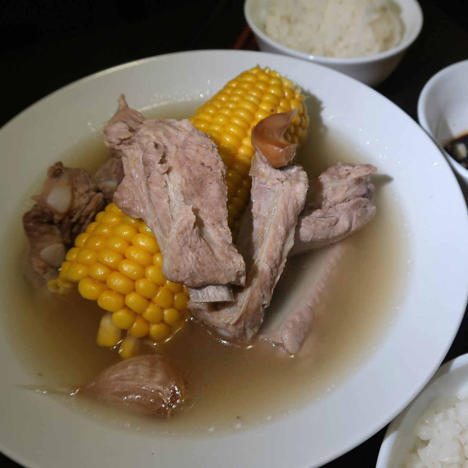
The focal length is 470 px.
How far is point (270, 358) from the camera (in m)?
0.22
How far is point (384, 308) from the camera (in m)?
0.23
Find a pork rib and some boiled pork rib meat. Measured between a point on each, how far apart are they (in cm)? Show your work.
Pork rib: at (178, 198), depth ~ 19.7 cm
Boiled pork rib meat: at (261, 245), depth ~ 21.3 cm
Gap across the image ~ 3.9 cm
Depth gap = 21.3 - 19.7 = 1.6 cm
Straight-line distance = sqrt(gap across the image**2 + depth gap**2) = sqrt(3.9**2 + 1.6**2) = 4.2 cm
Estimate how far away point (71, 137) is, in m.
0.26
